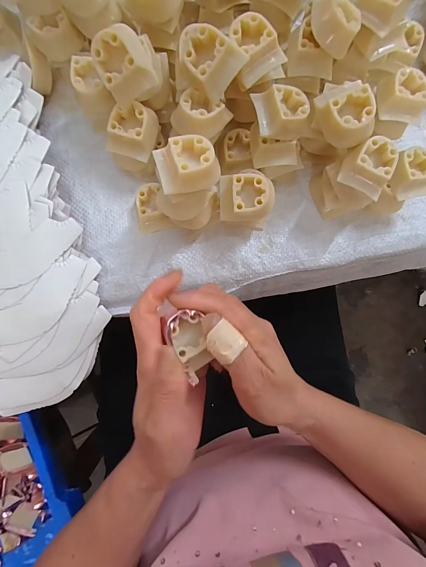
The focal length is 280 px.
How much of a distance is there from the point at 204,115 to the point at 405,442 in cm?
30.2

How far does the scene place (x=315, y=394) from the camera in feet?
0.710

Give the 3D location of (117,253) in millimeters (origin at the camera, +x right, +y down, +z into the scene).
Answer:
(-89, -27, 259)

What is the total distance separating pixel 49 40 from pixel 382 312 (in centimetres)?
110.6

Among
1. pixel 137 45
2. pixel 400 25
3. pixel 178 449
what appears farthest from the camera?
pixel 400 25

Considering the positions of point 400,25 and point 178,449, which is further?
point 400,25

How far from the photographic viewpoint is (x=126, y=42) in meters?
0.197

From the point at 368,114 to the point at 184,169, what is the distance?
14.3cm

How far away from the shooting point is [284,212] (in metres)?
0.274

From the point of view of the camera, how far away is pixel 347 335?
99.4 centimetres

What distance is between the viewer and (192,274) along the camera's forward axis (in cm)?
26.3

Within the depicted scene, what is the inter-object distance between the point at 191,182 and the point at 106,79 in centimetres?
10.2

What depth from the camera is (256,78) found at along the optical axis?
0.727 ft

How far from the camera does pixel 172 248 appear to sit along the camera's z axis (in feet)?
0.869

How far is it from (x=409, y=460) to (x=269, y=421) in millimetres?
122

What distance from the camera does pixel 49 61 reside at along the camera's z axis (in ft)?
0.853

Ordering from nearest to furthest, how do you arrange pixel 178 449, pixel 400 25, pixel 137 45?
pixel 178 449 < pixel 137 45 < pixel 400 25

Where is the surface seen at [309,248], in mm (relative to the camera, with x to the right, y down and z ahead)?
(94, -34, 273)

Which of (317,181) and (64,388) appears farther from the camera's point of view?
(317,181)

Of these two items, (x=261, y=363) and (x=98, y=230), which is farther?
(x=98, y=230)

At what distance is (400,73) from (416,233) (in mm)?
139

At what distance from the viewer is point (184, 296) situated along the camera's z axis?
0.598 feet

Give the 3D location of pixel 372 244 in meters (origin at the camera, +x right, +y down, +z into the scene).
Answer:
(0.156, -0.038, 0.274)
